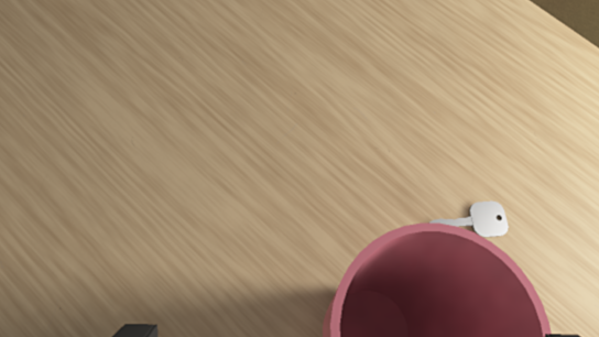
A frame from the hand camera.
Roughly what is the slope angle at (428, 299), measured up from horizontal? Roughly 84°.
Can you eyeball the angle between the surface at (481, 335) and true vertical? Roughly 6°.
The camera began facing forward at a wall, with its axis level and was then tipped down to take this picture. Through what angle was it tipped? Roughly 69°.
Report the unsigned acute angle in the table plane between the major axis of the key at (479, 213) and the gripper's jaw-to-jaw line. Roughly 7°.
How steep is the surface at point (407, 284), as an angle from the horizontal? Roughly 84°.
